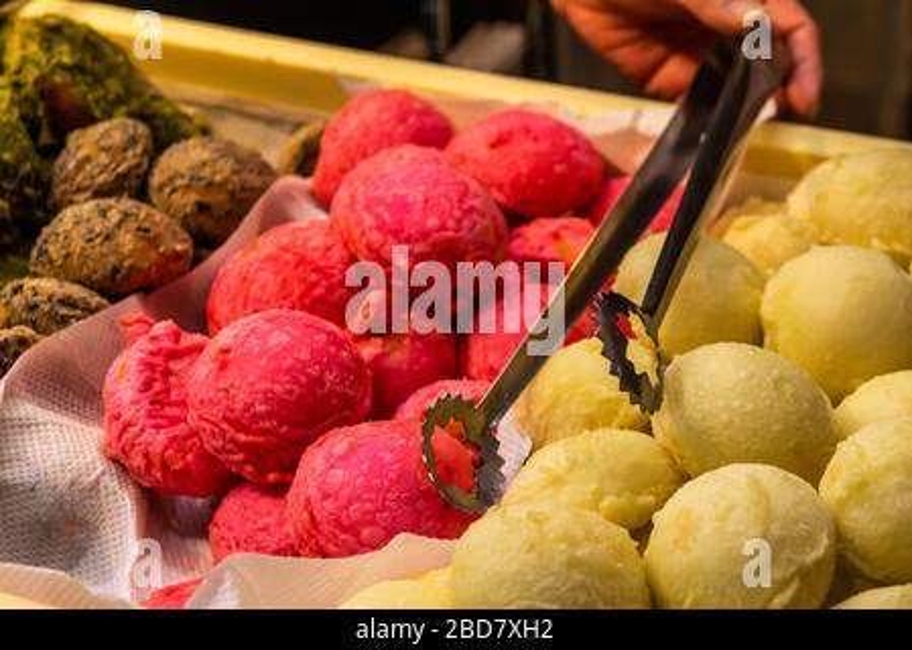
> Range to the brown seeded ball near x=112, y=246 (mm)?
It's about 800 millimeters away.
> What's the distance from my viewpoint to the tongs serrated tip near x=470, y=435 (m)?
It's roughly 0.697 meters from the lens.
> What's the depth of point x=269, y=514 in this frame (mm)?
Estimated at 724 millimeters.
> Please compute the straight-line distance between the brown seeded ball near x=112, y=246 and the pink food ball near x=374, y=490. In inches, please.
Straight line: 6.8 inches.
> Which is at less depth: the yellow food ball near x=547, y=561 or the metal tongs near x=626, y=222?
The yellow food ball is nearer.
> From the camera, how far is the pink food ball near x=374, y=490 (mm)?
I'd say 692 millimeters.
